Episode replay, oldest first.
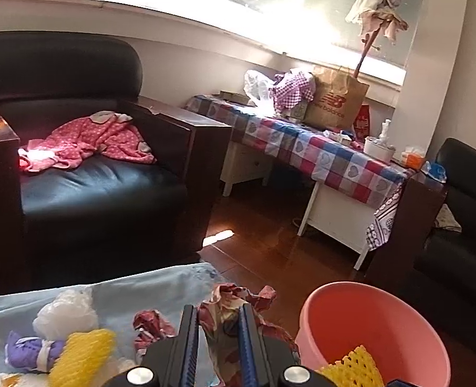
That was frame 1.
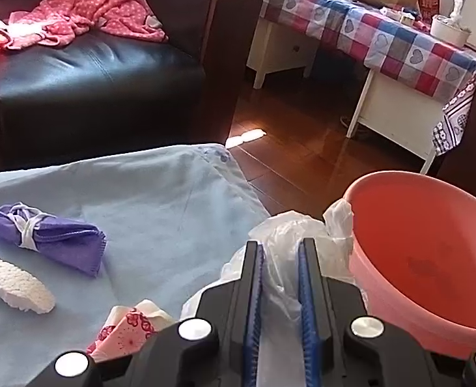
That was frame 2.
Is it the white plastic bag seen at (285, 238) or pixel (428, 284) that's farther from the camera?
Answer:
pixel (428, 284)
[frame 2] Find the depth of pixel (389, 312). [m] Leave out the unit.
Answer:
0.27
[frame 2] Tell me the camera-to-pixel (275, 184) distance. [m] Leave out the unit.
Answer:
1.27
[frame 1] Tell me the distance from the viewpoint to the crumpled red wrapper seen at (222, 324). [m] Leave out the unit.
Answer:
0.11
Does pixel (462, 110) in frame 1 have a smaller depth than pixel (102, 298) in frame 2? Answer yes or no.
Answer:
No.
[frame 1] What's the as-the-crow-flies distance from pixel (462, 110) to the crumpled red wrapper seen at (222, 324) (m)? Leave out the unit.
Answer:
2.04
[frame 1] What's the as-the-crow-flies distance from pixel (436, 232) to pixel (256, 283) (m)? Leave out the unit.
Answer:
0.82
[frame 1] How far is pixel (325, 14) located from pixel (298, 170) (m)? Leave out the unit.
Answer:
1.31
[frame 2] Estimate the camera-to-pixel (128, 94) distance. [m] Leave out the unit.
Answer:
0.89
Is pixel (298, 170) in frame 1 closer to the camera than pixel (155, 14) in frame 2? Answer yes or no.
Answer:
No.
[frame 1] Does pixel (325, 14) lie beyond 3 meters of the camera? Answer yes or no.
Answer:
No.
